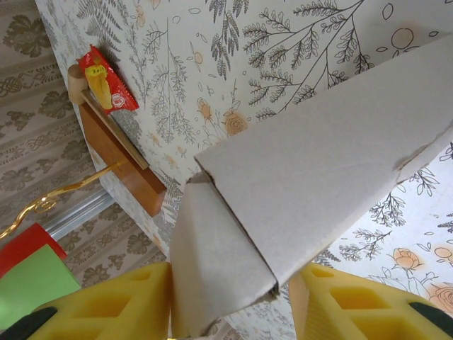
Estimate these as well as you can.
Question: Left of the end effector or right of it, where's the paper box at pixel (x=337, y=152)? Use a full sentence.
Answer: Compared with the jaws, the paper box at pixel (x=337, y=152) is off to the right.

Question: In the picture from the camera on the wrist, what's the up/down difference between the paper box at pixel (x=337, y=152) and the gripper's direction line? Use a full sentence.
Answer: The up/down offset of the paper box at pixel (x=337, y=152) from the tool axis, in the end effector's frame, is 4.4 cm up.

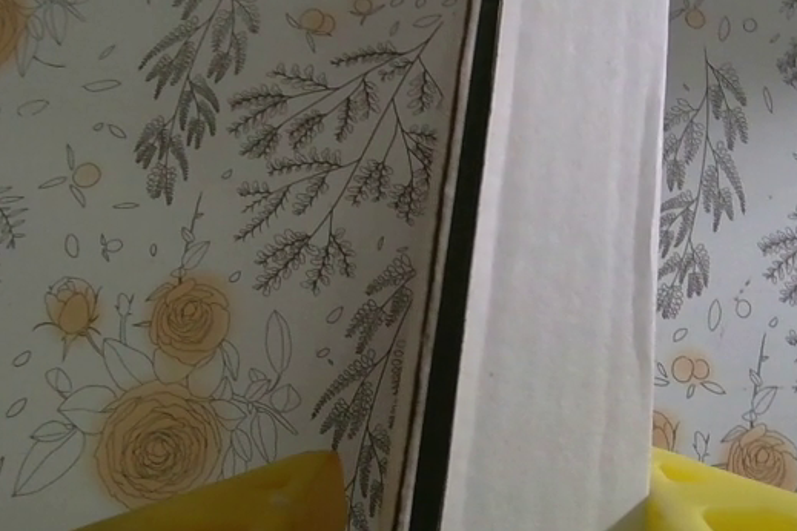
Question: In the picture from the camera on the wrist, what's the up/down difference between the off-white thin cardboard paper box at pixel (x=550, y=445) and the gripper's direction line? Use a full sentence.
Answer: The up/down offset of the off-white thin cardboard paper box at pixel (x=550, y=445) from the tool axis, in the end effector's frame, is 1.8 cm up.

